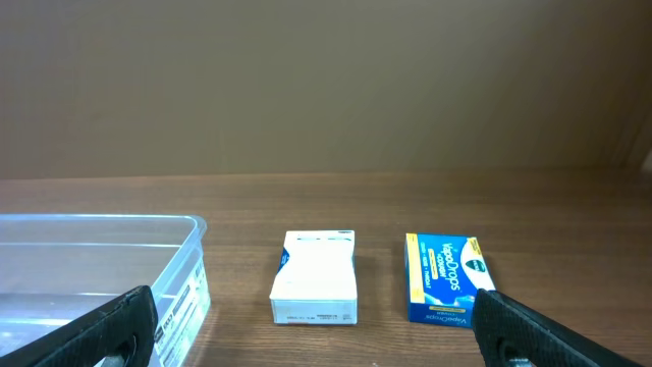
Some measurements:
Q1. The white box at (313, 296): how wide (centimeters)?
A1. 7.7 cm.

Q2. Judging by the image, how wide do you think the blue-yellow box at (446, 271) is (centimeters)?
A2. 8.1 cm.

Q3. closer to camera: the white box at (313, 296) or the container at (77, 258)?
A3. The white box.

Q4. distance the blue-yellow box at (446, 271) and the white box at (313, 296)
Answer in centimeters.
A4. 13.8 cm.

